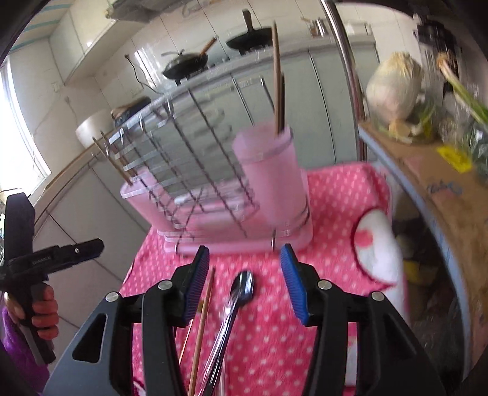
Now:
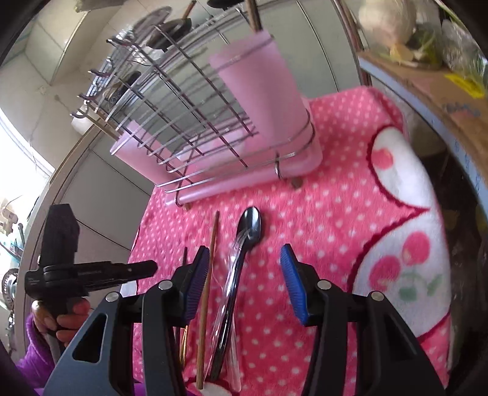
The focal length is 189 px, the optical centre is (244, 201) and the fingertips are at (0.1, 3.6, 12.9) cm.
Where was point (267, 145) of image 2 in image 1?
[268, 223]
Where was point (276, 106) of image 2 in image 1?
[282, 196]
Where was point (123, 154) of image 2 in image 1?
[133, 200]
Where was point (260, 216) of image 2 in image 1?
[252, 279]
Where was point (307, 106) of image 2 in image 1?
[306, 183]
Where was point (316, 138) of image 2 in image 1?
[309, 218]
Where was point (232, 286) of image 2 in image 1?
[225, 332]
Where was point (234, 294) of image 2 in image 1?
[226, 338]
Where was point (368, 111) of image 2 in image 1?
[359, 191]
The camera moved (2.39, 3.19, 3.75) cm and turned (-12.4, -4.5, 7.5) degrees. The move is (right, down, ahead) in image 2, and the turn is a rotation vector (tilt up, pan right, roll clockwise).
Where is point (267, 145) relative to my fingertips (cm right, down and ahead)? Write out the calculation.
Same point in image 1: (268, 223)
Lens distortion: too large to triangulate
Depth by eye ≈ 20.1 cm
Right of the camera ≈ 2.5 cm
Down from the camera ≈ -6.2 cm
From the fingertips = (right, down, depth) - fingertips = (2.5, -6.2, 20.1) - (0.1, 3.6, 12.9) = (2.4, -9.8, 7.2) cm
Would closing now pinch that exact spot? no
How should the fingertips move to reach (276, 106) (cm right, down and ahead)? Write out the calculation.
Same point in image 1: (282, 196)
Lens distortion: too large to triangulate
Depth by eye ≈ 15.2 cm
Right of the camera ≈ 2.9 cm
Down from the camera ≈ -8.5 cm
From the fingertips = (right, down, depth) - fingertips = (2.9, -8.5, 15.2) - (0.1, 3.6, 12.9) = (2.8, -12.1, 2.3) cm
Would closing now pinch that exact spot? no
